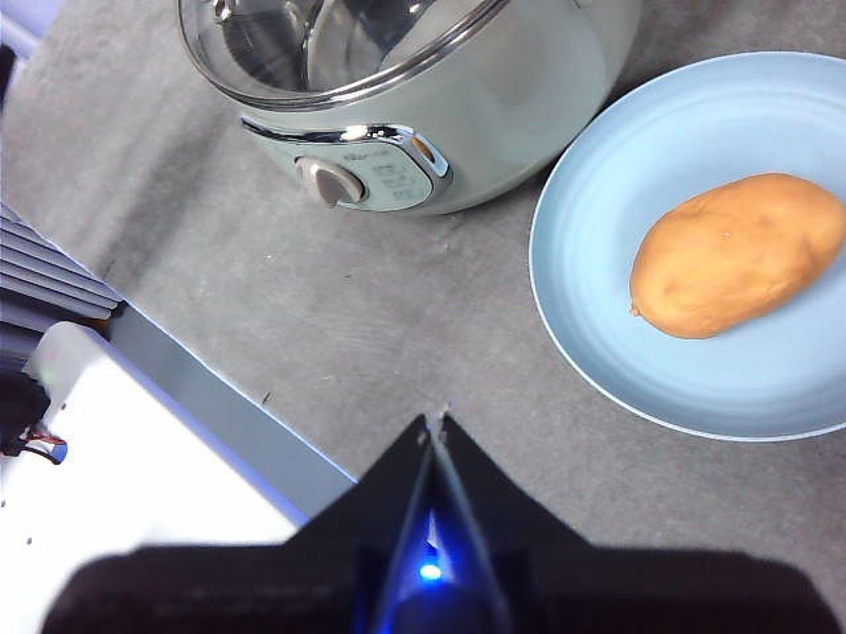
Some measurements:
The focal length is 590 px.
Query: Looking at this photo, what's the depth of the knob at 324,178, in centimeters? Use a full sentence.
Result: The knob at 324,178 has a depth from the camera of 31.5 cm.
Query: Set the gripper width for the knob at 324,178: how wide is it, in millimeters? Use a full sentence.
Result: From the image, the width of the knob at 324,178 is estimated at 38 mm.
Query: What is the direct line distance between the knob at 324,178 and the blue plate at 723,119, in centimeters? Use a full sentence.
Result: The real-world distance between the knob at 324,178 and the blue plate at 723,119 is approximately 21.9 cm.
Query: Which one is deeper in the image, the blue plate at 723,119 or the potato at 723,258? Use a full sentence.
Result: Checking the potato at 723,258 against the blue plate at 723,119, the farther from the camera turns out to be the blue plate.
